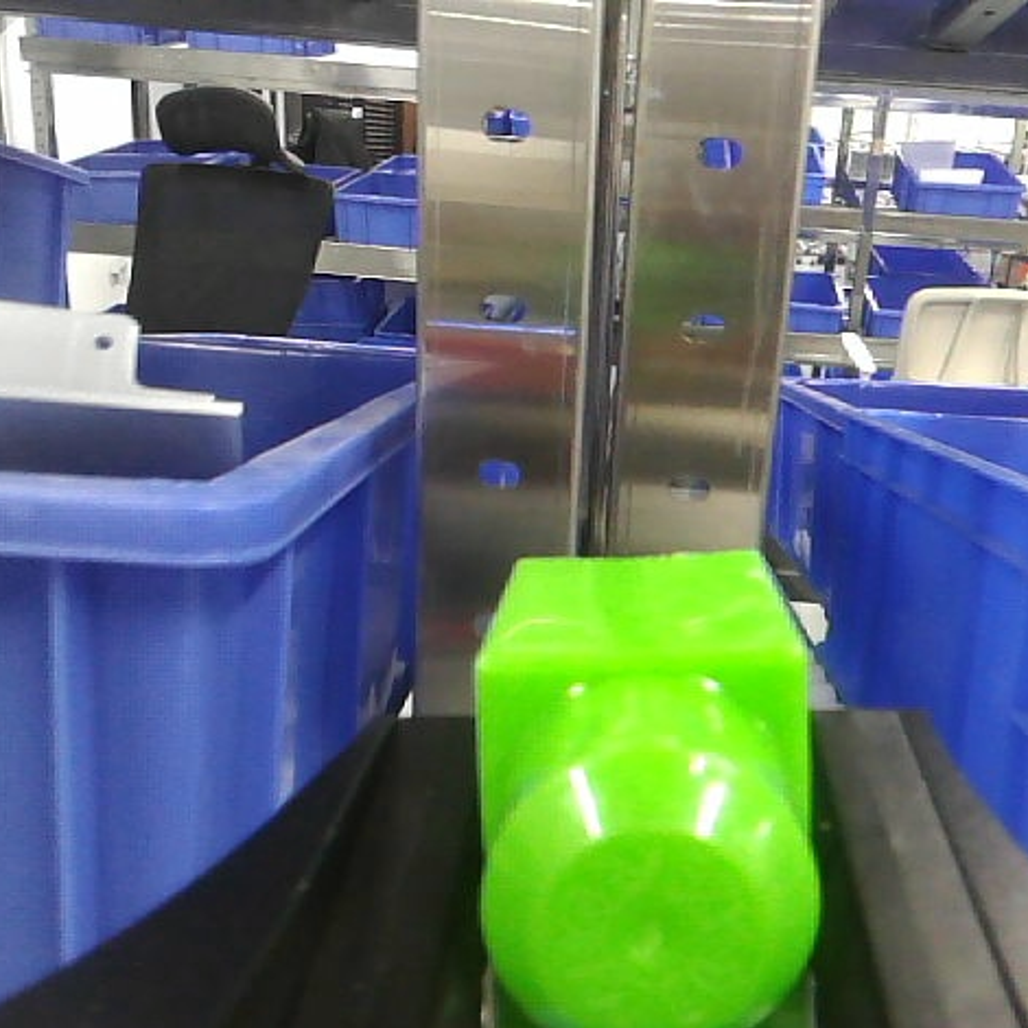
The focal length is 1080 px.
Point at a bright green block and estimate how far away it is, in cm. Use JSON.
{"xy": [650, 884], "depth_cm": 8.3}
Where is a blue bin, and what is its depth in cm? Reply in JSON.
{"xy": [176, 646], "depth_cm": 23.9}
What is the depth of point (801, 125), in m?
0.289
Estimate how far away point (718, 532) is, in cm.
31.9
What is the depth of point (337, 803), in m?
0.095
